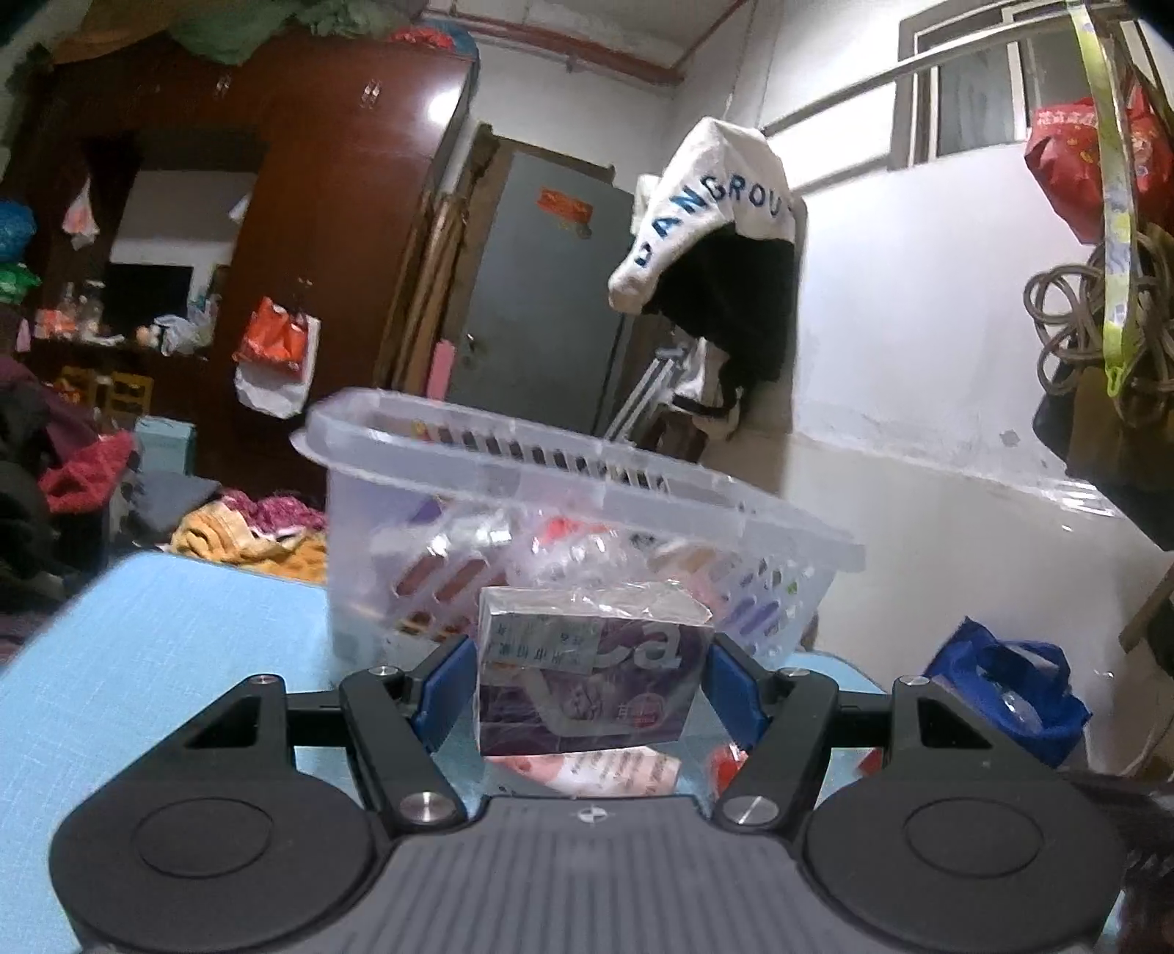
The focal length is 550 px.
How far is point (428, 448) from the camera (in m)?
0.180
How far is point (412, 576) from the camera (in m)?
0.205
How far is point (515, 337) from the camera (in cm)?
251.4
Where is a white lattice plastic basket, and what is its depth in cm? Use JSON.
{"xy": [417, 468], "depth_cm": 17.9}
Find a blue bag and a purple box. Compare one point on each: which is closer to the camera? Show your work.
Blue bag: at (980, 667), depth ~ 59.5 cm
Purple box: at (580, 671), depth ~ 13.6 cm
Depths: 13.6 < 59.5
Closer: purple box
